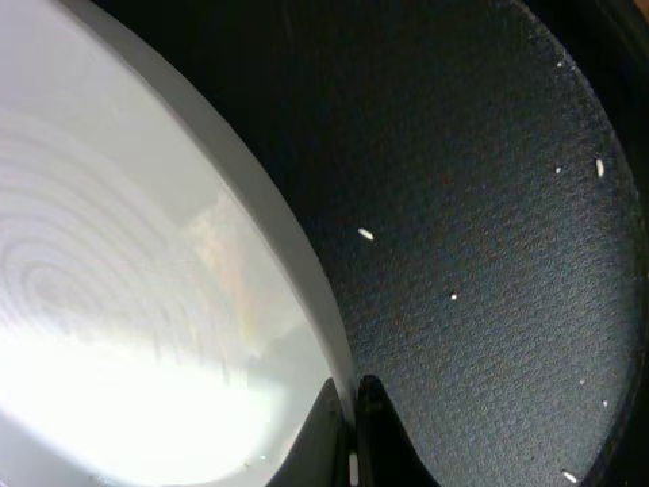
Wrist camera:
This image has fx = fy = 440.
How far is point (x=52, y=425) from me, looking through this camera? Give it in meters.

0.165 m

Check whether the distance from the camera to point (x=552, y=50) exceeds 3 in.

yes

